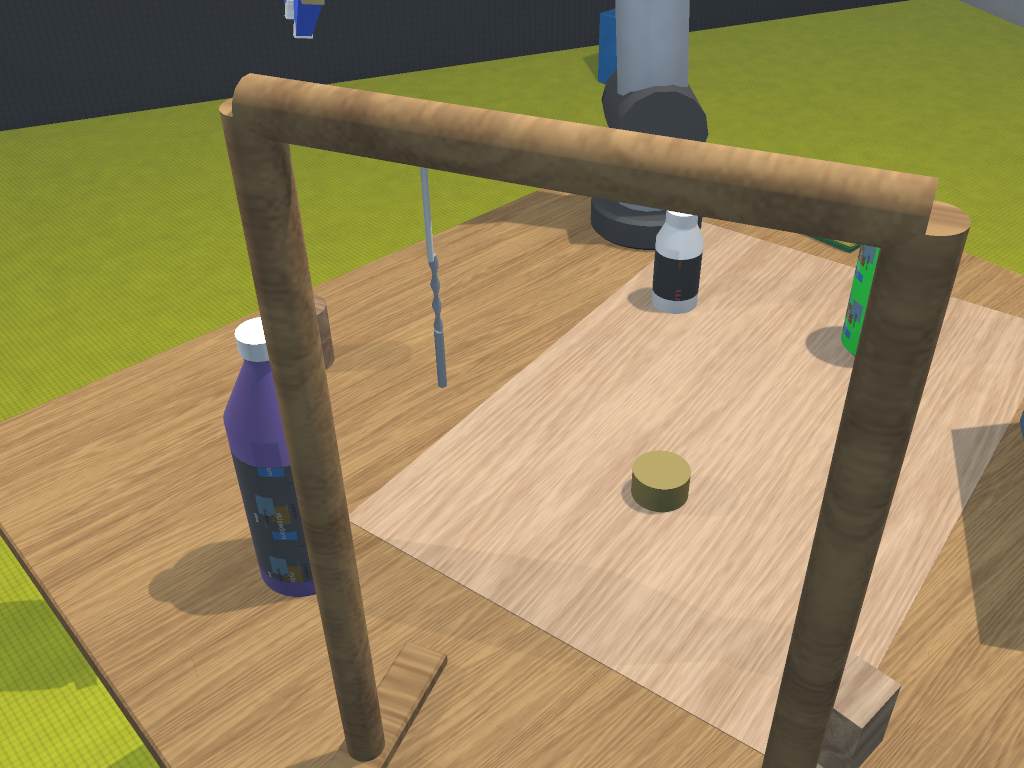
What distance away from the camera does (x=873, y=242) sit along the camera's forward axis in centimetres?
29.9

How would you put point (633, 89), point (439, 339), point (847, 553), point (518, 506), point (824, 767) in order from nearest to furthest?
point (847, 553) < point (439, 339) < point (824, 767) < point (518, 506) < point (633, 89)

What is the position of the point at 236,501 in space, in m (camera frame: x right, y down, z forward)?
(-0.217, 0.093, 0.807)

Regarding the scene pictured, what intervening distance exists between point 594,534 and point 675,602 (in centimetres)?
8.5

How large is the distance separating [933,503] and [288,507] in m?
0.487

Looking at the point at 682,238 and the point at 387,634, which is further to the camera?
the point at 682,238

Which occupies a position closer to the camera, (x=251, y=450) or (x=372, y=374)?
(x=251, y=450)

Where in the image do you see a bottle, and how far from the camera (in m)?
(677,264), 0.972 m

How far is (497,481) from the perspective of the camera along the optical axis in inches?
32.21

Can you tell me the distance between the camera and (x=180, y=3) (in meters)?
3.582

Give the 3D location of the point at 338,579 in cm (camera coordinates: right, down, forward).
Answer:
(-8.7, 9.8, 51.3)

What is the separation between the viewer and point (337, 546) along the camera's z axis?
0.501 metres

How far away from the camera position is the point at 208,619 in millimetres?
713

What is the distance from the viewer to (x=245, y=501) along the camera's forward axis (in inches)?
27.10

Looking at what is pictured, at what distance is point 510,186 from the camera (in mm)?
3203

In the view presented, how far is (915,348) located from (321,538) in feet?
0.967

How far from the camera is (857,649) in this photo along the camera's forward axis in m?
0.681

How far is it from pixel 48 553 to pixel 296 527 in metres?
0.219
